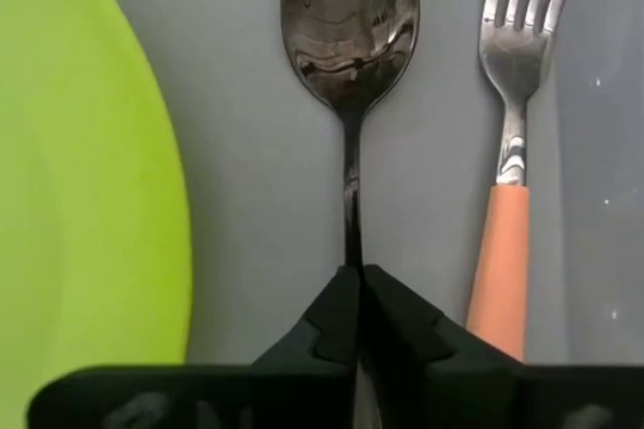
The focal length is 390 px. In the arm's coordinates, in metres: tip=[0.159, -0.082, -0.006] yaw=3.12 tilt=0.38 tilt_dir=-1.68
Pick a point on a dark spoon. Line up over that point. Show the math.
Dark spoon: pixel (350, 72)
Spot straight below the gripper: (362, 275)
Error right in the picture ≈ -0.004 m
Error up in the picture ≈ 0.060 m
Picture right, in the arm's axes = (cos(yaw), sin(yaw)) = (cos(3.12), sin(3.12)) = (-1.000, 0.022)
Picture up, in the arm's axes = (-sin(yaw), cos(yaw)) = (-0.022, -1.000)
Move = error right * picture right + error up * picture up = -0.004 * (-1.000, 0.022) + 0.060 * (-0.022, -1.000) = (0.003, -0.060) m
Goal = tip + move = (0.159, -0.082) + (0.003, -0.060) = (0.162, -0.142) m
Length of the move = sqrt(0.003^2 + (-0.060)^2) = 0.060 m
Lined up before the move (within 0.02 m)? 0.060 >= 0.02, so no
